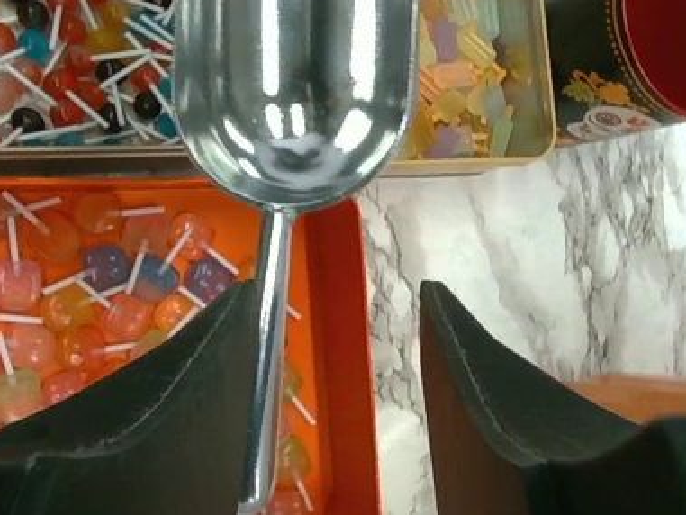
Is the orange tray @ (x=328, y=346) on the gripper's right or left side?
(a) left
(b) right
(a)
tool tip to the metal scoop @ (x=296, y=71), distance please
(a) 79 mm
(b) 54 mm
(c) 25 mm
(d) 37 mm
(b)
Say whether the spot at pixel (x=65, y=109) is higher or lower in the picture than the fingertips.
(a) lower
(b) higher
(b)
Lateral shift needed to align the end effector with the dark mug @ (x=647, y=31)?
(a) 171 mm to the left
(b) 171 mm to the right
(b)
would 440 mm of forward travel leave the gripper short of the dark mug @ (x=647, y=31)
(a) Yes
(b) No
(b)
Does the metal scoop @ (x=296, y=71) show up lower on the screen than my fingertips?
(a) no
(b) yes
(a)
